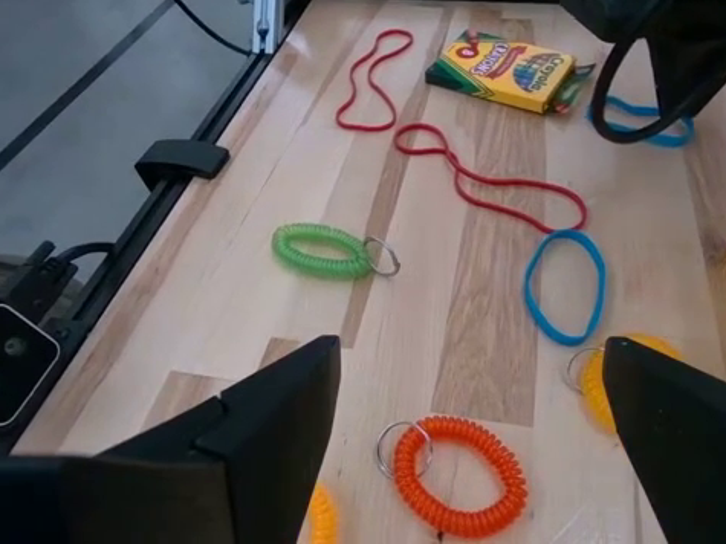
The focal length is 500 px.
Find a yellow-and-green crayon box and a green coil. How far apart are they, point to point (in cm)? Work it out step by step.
Yellow-and-green crayon box: at (521, 75), depth: about 36.4 cm
Green coil: at (327, 268), depth: about 27.4 cm
Difference across the image: about 18.9 cm
Depth difference = 36.4 - 27.4 = 9.0 cm
Distance = sqrt(difference across the image^2 + depth difference^2) = sqrt(18.9^2 + 9.0^2) = 20.9 cm
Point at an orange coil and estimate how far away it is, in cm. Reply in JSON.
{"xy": [444, 514], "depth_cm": 19.4}
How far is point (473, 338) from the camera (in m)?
0.248
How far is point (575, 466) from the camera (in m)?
0.208
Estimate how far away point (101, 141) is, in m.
1.748
